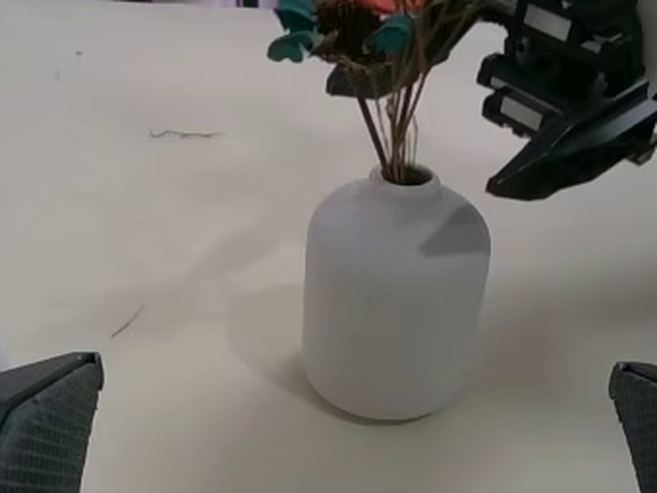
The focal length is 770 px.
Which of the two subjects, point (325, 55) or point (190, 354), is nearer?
point (325, 55)

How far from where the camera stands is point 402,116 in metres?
0.255

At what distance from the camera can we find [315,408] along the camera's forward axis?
31.2 centimetres

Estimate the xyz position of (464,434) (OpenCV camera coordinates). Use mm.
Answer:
(54, 75, 302)

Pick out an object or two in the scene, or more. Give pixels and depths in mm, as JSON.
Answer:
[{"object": "round vase", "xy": [395, 296], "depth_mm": 274}]

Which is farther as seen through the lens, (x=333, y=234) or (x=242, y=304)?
(x=242, y=304)

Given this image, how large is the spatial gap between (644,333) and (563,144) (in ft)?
0.498

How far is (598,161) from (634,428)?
0.579ft

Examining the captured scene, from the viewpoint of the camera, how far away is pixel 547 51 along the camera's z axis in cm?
29.6

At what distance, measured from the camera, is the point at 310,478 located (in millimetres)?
280

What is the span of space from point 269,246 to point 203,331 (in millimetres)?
81

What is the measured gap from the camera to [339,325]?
283 millimetres

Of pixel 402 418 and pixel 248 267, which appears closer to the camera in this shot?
pixel 402 418

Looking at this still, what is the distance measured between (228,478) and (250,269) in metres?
0.144

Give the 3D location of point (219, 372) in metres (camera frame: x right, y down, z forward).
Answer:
(-0.049, 0.055, 0.331)

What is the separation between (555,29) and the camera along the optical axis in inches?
11.36

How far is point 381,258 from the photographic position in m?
0.271

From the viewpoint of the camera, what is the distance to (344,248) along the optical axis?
275mm
